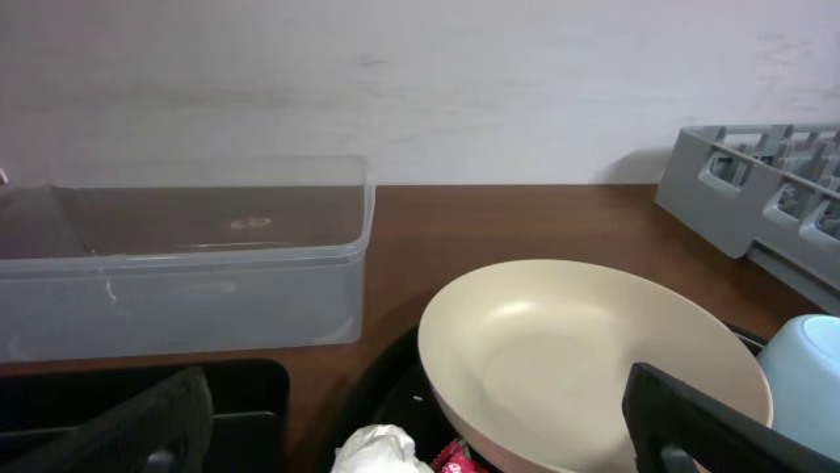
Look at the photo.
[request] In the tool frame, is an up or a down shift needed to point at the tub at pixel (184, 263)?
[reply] down
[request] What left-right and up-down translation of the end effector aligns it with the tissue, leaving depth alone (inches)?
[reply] left by 0.8, down by 4.6
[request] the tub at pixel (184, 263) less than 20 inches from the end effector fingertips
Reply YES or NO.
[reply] YES.
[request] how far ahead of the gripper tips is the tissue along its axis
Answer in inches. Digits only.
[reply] 2.8
